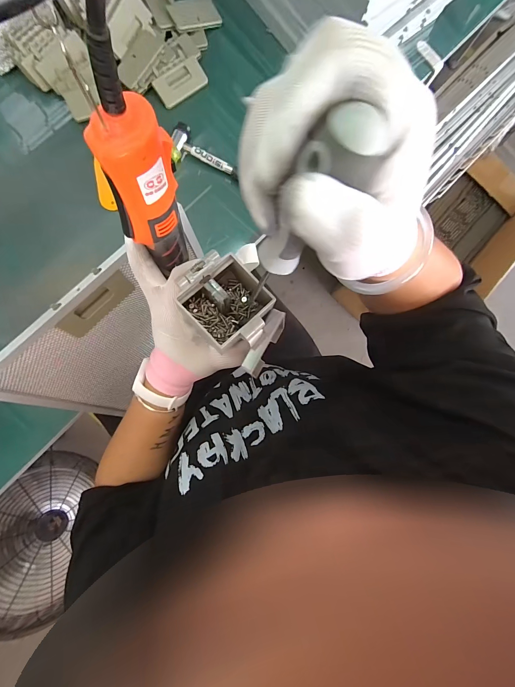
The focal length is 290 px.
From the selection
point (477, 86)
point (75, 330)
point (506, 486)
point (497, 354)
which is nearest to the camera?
point (506, 486)

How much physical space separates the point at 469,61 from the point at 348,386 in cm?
93.4

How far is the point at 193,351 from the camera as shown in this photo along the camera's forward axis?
27.6 centimetres

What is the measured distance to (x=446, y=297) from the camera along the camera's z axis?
0.981 feet

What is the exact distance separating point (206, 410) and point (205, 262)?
0.641 feet

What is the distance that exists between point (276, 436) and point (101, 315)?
24.2 cm

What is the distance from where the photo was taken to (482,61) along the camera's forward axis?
70.2 cm

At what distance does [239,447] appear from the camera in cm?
31.8

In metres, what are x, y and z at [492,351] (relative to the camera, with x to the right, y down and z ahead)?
(0.201, 0.007, 0.250)

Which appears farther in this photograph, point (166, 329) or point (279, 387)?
point (279, 387)

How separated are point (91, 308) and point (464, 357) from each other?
369mm

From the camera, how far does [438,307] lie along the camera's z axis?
295 millimetres

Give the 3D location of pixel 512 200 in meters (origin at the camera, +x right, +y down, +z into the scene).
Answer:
(0.828, -0.463, 0.950)

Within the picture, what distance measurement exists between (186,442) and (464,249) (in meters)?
1.04

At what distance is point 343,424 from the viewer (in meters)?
0.27

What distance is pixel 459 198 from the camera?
3.107 feet

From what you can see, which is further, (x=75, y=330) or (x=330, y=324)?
(x=330, y=324)

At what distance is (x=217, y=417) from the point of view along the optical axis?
0.34 m

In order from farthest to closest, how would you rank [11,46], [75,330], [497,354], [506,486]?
[11,46]
[75,330]
[497,354]
[506,486]

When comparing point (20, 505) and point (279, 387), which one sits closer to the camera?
point (279, 387)

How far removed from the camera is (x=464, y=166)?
29.19 inches

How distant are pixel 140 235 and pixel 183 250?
51mm

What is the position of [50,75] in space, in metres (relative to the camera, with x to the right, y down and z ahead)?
(-0.324, -0.419, 0.456)
